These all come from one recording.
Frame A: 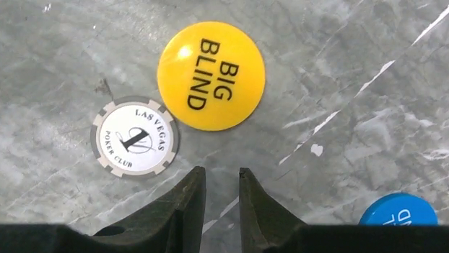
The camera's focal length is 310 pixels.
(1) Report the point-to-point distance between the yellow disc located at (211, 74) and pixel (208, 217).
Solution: approximately 7.4cm
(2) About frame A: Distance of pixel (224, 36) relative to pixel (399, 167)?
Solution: approximately 12.2cm
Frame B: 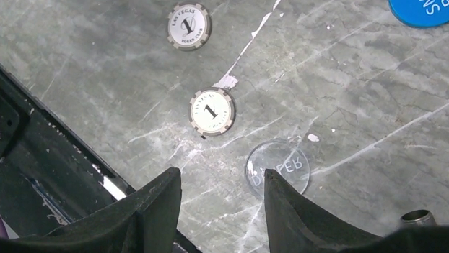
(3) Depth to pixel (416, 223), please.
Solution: approximately 19.7cm
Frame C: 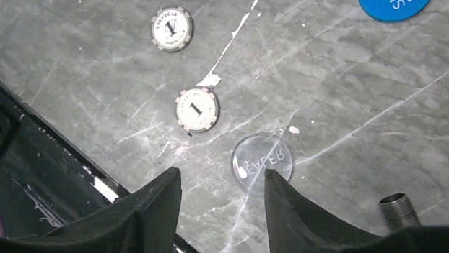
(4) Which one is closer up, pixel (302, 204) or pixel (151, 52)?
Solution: pixel (302, 204)
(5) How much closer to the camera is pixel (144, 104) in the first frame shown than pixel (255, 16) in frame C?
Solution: 10.7cm
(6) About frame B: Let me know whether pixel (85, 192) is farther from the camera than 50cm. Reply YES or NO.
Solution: NO
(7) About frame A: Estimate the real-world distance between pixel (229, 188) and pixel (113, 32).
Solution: approximately 9.3cm
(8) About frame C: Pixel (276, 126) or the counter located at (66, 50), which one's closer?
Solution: pixel (276, 126)
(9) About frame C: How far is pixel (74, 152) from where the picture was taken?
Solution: approximately 30.8cm
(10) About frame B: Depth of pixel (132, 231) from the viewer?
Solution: approximately 7.8cm
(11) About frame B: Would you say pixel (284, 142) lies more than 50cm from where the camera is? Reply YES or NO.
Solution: NO
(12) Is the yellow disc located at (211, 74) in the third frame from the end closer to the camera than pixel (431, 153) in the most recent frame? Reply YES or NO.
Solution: YES
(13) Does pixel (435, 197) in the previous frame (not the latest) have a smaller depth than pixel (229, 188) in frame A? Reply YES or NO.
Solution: NO
